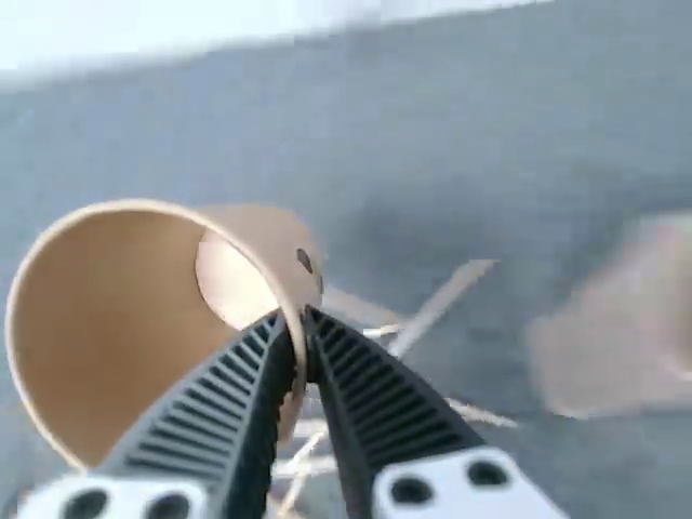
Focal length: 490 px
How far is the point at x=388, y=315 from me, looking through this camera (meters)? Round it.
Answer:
0.33 m
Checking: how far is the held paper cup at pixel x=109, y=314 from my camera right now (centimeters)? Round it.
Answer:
16 cm
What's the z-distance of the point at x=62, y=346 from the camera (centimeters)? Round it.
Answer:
15 cm
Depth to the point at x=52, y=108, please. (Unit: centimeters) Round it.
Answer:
39 cm
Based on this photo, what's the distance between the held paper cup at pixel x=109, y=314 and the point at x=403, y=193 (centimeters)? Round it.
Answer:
23 cm
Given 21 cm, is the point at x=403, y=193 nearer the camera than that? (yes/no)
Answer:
No
